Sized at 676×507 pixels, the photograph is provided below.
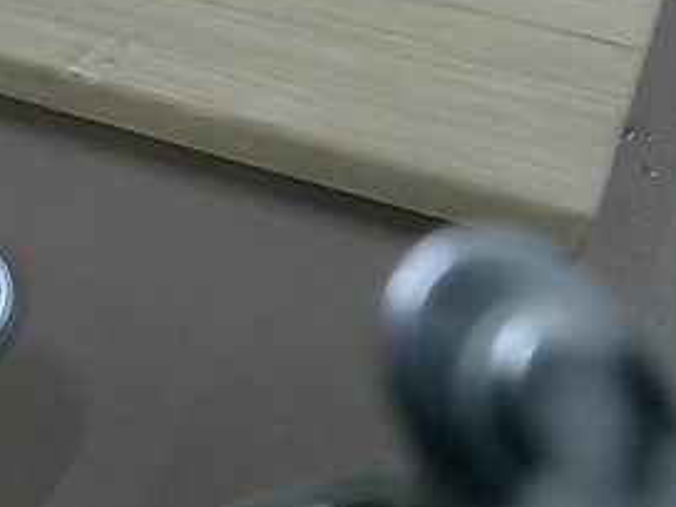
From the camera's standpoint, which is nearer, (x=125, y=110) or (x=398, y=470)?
(x=398, y=470)

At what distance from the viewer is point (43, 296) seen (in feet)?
0.967

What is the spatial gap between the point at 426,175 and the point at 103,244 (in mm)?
88

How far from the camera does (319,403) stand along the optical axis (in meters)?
0.279

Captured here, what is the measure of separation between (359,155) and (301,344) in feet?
0.178

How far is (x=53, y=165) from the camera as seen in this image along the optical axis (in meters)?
0.322

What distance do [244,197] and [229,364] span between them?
0.177ft

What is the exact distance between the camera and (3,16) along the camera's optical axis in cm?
33.5

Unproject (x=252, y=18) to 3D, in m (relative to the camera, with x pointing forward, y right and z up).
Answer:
(0.336, -0.025, 0.068)

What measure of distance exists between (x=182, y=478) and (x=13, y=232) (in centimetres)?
8.9

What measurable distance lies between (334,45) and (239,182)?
0.048m

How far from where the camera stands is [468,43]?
0.331m

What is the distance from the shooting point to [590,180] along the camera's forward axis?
0.302 m

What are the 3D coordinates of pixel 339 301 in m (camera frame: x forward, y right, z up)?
(0.297, 0.000, -0.013)

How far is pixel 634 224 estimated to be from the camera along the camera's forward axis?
1.030ft

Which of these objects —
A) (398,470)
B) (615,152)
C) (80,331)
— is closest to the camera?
(398,470)

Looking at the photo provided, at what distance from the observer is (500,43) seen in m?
0.331

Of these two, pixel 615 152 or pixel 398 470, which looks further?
pixel 615 152

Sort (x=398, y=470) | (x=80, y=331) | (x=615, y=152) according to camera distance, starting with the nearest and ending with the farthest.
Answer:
1. (x=398, y=470)
2. (x=80, y=331)
3. (x=615, y=152)

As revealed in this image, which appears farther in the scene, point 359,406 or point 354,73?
point 354,73

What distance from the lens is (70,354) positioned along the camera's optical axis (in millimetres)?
285

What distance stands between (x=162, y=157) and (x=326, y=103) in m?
0.049

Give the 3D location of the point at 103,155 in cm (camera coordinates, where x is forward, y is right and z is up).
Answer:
(32.5, -6.7, 2.8)
